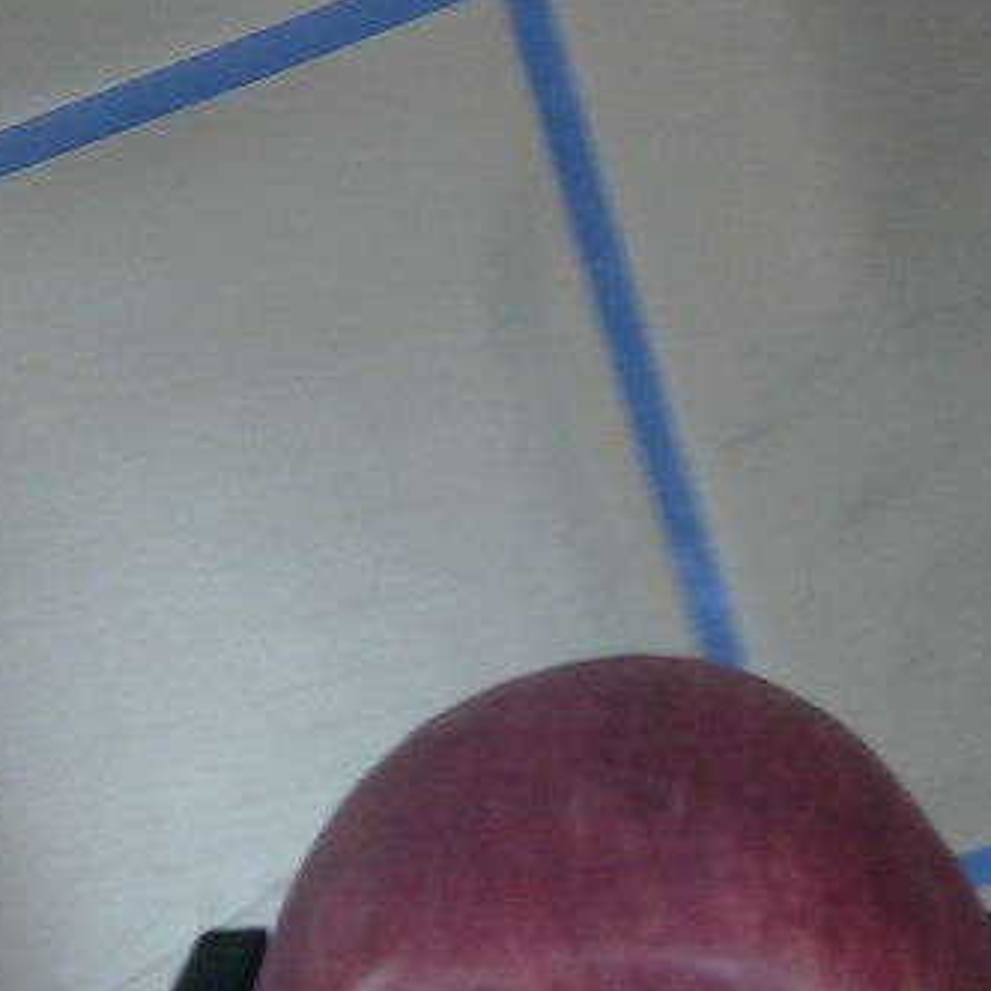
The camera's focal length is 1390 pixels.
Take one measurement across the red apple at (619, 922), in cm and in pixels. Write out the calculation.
Actual size ≈ 6.8 cm
Endpoints: (279, 922), (986, 922)
Size in pixels = 986 - 279 = 707 px
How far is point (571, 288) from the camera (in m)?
0.318
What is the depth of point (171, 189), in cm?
32.4
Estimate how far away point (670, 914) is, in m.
0.120
